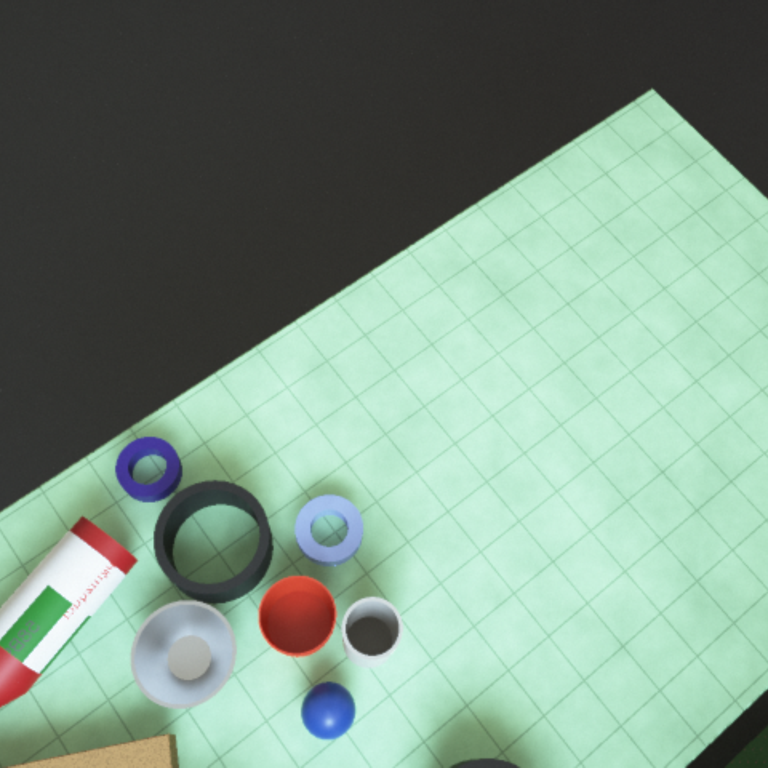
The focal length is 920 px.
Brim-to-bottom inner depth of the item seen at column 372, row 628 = 7.4 cm
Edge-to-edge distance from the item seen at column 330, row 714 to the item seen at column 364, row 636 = 2.0 cm
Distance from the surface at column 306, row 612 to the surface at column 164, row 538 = 13.1 cm
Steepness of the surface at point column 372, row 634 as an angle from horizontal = 0 deg
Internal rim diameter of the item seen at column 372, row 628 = 4.0 cm
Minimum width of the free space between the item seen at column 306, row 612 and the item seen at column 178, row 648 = 2.1 cm
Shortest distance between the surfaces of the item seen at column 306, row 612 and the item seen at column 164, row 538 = 1.7 cm
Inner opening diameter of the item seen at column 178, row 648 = 7.5 cm
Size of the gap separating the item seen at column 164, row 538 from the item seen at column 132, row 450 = 1.8 cm
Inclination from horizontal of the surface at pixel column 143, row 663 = 55 deg
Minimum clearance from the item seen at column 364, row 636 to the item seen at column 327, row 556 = 4.6 cm
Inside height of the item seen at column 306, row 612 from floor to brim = 4.2 cm
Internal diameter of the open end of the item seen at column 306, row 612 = 5.8 cm
